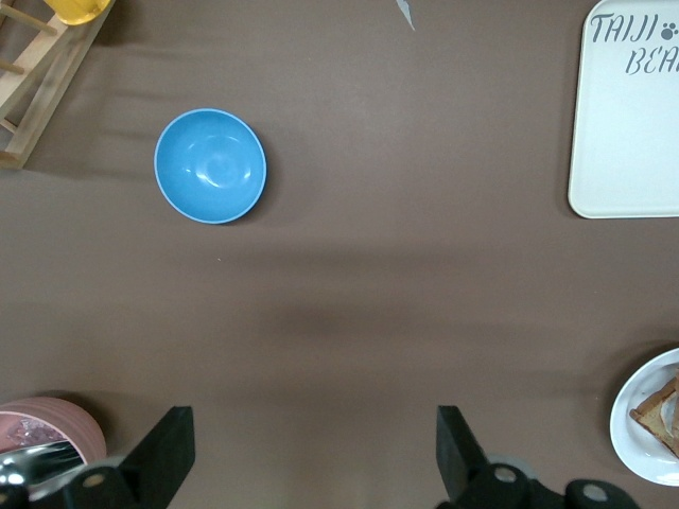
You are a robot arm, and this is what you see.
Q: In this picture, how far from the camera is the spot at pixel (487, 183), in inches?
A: Around 21.3 in
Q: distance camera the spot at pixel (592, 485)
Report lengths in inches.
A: Around 3.8 in
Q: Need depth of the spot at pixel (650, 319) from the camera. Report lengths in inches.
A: Around 22.6 in
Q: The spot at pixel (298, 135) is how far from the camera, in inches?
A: Around 21.0 in
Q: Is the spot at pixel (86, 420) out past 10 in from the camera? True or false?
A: True
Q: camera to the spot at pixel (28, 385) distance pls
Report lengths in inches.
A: Around 24.2 in
